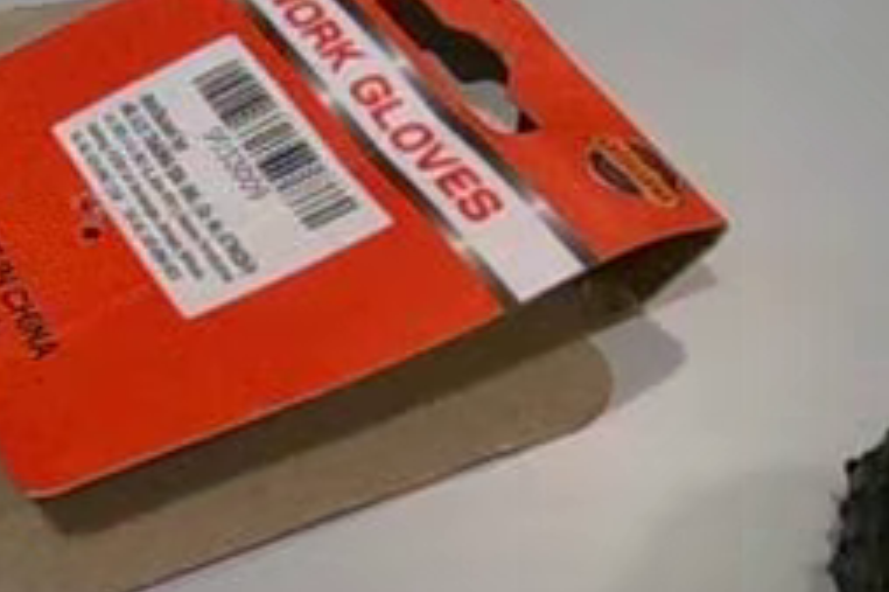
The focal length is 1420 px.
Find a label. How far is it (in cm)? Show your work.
Pixel: (204, 166)
Edge pixels: (155, 76), (287, 274)
Apparent size = √((287 - 155)² + (274 - 76)²) = 238 px
Real size ≈ 2.0 cm
Distance = focal length · real size / apparent size = 1420 · 2.0 / 238 = 11.9 cm
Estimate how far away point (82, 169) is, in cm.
11.8
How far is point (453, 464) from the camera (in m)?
0.112
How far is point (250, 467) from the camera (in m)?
0.100
